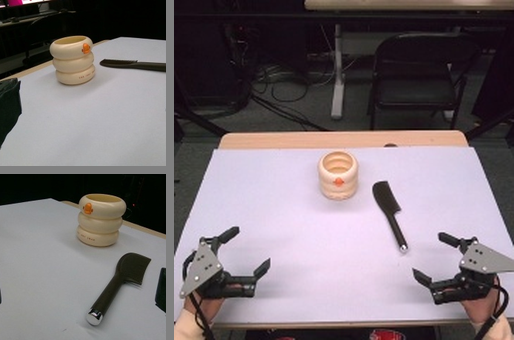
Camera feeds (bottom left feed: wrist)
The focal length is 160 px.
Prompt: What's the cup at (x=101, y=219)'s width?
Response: 9.7 cm

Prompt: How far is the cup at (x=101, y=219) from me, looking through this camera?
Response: 33.3 cm

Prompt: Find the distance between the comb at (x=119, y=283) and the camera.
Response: 25.1 cm

